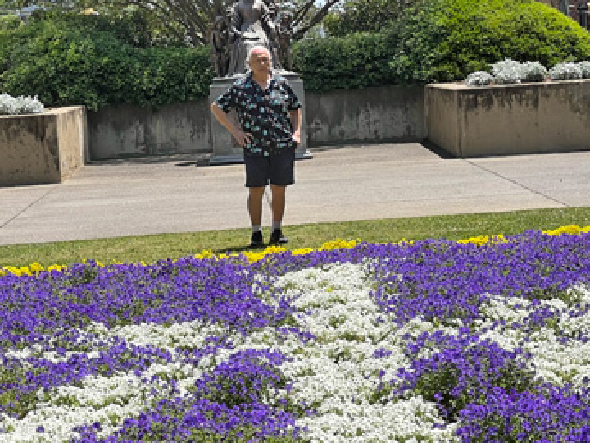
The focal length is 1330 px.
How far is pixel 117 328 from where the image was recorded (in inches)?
272

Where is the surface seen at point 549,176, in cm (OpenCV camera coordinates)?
(266, -47, 1390)

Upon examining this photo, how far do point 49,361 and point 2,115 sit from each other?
37.6ft

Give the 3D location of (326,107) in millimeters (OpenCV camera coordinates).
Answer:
(547, -1948, 22795)

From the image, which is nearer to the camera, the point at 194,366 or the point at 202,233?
the point at 194,366

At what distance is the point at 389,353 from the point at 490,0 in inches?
678

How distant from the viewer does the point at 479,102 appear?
1729 centimetres

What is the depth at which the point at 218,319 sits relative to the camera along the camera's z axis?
270 inches

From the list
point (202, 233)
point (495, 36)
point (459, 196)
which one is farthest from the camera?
point (495, 36)

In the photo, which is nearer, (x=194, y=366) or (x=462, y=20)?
(x=194, y=366)

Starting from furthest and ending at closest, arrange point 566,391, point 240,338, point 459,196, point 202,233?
1. point 459,196
2. point 202,233
3. point 240,338
4. point 566,391

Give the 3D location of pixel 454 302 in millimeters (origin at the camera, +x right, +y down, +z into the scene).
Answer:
(821, 417, 6831)

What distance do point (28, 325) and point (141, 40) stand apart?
60.3ft

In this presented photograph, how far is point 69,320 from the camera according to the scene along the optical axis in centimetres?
712

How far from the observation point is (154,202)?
530 inches

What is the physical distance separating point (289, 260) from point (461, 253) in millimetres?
1092

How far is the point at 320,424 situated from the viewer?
506 cm

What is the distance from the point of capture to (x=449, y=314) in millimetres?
6674

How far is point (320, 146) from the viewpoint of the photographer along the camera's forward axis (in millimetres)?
22056

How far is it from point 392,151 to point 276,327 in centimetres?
1282

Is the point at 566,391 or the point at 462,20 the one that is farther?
the point at 462,20

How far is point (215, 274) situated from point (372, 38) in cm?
1509

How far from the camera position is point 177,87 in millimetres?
22629
